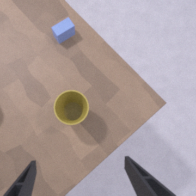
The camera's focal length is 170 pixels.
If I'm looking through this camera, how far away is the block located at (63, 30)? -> Around 464 mm
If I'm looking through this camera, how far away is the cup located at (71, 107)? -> Around 466 mm
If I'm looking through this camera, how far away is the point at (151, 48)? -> Around 1218 mm
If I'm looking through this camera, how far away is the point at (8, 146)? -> Around 433 mm
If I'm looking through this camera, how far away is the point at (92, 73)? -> Around 495 mm
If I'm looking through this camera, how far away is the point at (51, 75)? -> Around 482 mm
